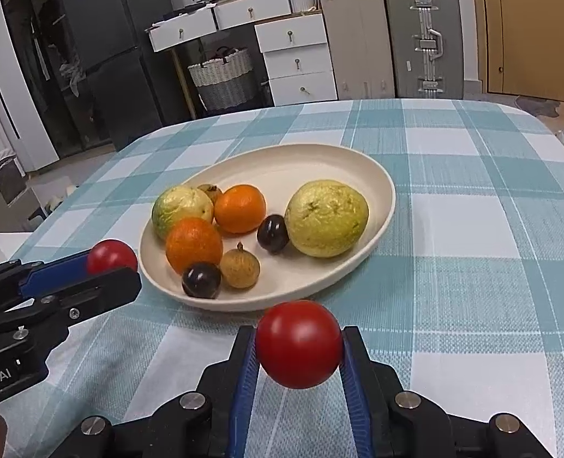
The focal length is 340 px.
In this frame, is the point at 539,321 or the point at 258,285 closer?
the point at 539,321

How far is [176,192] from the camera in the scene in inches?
9.54

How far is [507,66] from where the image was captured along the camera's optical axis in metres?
1.78

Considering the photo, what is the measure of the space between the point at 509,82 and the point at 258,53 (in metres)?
1.77

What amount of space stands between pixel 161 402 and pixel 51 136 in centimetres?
366.7

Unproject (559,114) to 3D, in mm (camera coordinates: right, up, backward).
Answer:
(1807, 811, -1549)

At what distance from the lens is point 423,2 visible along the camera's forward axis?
125.3cm

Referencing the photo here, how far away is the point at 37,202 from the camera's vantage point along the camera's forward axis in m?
1.54

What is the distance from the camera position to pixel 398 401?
7.1 centimetres

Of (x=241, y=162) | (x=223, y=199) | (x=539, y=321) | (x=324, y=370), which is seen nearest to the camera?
(x=324, y=370)

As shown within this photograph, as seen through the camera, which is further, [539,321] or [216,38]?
[216,38]

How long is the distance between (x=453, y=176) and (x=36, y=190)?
3.45 meters

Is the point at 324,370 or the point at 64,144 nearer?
the point at 324,370

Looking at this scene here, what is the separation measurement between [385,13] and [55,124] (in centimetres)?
305.5

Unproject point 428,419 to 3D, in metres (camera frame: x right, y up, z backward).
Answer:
(0.034, -0.044, -0.063)

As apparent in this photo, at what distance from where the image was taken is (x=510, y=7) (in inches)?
59.04

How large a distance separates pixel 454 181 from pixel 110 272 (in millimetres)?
269

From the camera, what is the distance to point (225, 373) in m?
0.09

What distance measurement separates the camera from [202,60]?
2.12m

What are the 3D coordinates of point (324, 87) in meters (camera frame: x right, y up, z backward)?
(0.228, 0.787, -1.728)

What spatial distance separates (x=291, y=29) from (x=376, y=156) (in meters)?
1.58

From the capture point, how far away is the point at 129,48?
6.007ft

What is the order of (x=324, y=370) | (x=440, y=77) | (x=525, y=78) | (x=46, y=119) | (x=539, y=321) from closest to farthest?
(x=324, y=370) < (x=539, y=321) < (x=440, y=77) < (x=525, y=78) < (x=46, y=119)
